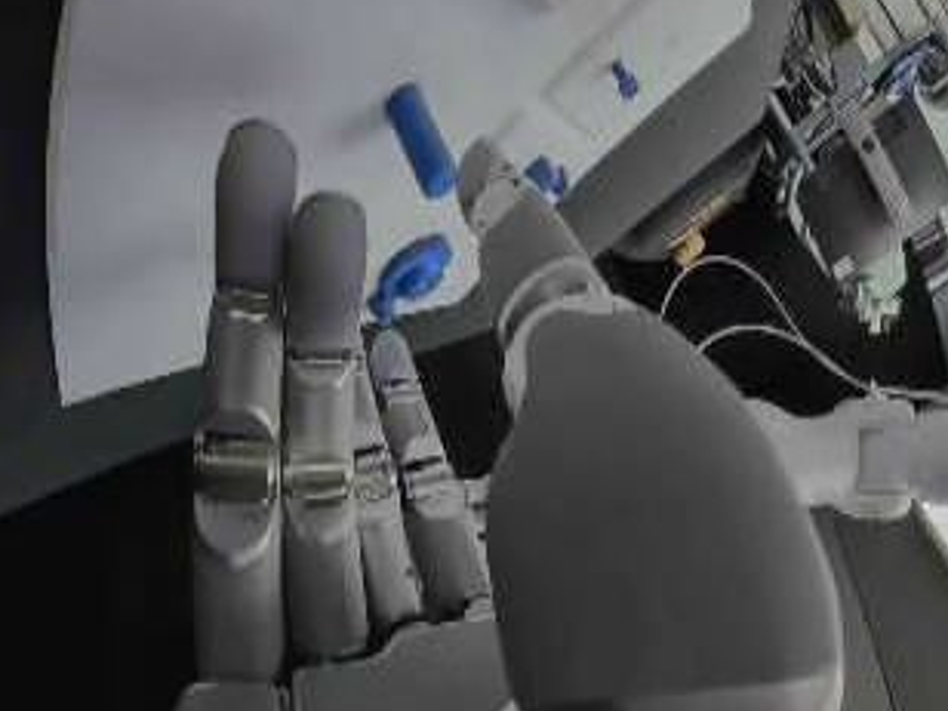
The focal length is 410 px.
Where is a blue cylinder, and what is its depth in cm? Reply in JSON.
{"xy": [435, 167], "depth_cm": 14.4}
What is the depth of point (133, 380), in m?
0.19
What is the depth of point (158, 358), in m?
0.19
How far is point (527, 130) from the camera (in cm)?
24.9
